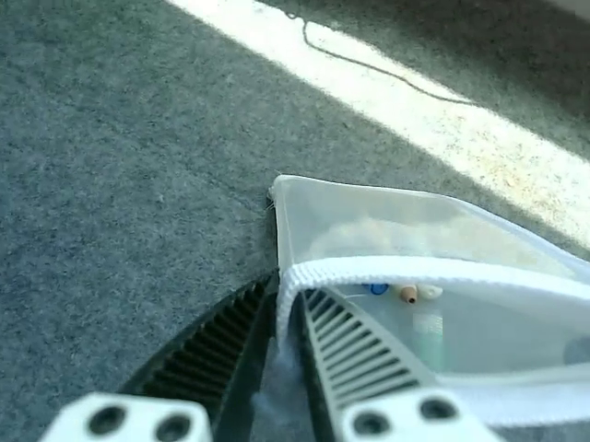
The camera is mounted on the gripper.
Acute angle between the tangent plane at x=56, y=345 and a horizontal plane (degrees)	0
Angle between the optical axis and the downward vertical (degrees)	16
